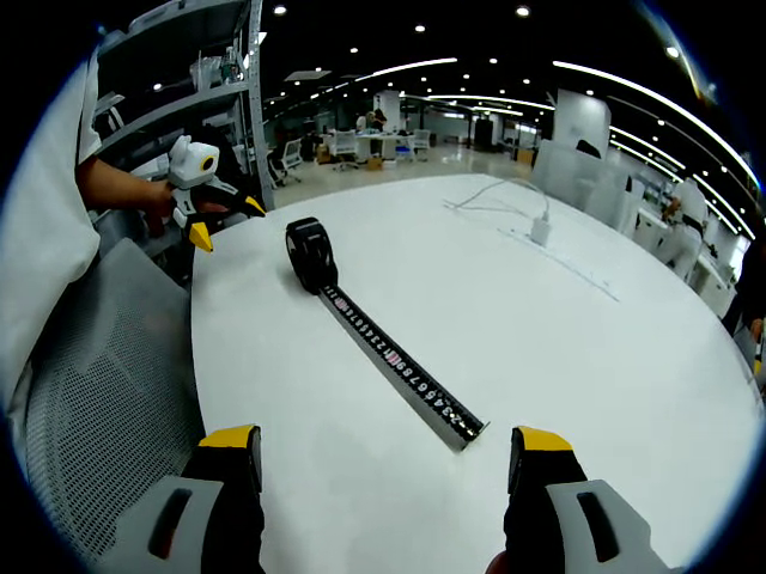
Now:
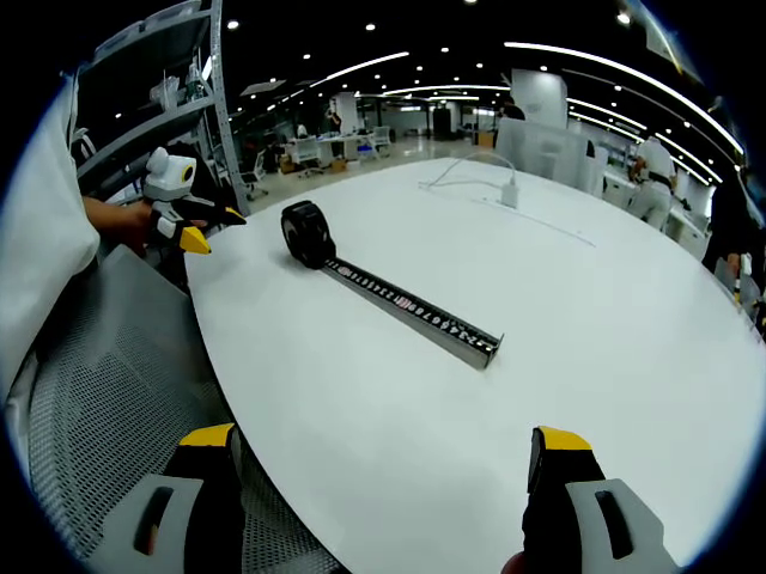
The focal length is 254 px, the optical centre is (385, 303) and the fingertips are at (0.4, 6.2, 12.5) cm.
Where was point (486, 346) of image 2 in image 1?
[468, 429]
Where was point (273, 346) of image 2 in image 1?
[254, 375]
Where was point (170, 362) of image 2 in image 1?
[159, 366]
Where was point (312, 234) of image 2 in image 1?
[312, 258]
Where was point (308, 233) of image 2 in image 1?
[307, 256]
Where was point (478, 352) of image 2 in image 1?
[457, 434]
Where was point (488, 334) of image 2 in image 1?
[474, 416]
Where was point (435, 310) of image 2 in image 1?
[424, 375]
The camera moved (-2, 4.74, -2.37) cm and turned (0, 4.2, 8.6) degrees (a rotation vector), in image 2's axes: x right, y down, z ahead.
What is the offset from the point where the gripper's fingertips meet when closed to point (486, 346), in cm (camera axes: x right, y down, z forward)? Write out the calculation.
Same point in image 1: (468, 429)
Lens distortion: too large to triangulate
Estimated depth ~ 19.7 cm
Right of the camera ~ 8.4 cm
Down from the camera ~ 3.5 cm
Offset = (right, down, depth) - fingertips = (8.4, 3.5, 19.7) - (0.4, 6.2, 12.5) = (8.0, -2.7, 7.2) cm
Between the fingers? no
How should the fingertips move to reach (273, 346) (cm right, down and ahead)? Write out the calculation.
Same point in image 1: (254, 375)
Lens distortion: too large to triangulate
Estimated depth ~ 22.3 cm
Right of the camera ~ -10.7 cm
Down from the camera ~ 4.0 cm
Offset = (right, down, depth) - fingertips = (-10.7, 4.0, 22.3) - (0.4, 6.2, 12.5) = (-11.1, -2.2, 9.8) cm
Between the fingers? no
